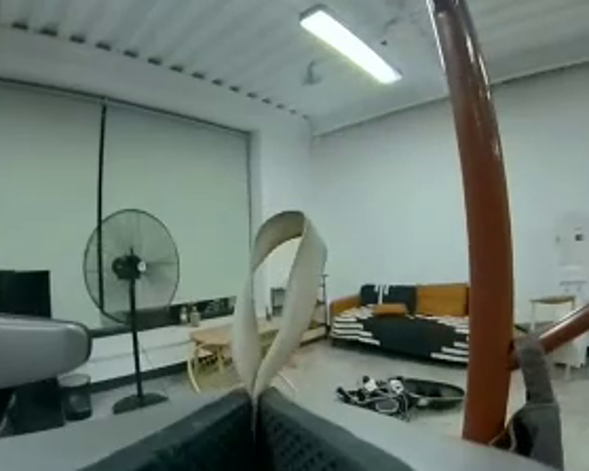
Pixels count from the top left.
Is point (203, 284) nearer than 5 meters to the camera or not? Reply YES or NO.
YES
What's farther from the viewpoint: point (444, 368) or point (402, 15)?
point (444, 368)
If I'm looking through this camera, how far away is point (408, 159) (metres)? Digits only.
4.43
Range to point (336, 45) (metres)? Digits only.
2.48
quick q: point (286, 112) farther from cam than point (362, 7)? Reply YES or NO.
YES
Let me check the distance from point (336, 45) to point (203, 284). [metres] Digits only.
3.12
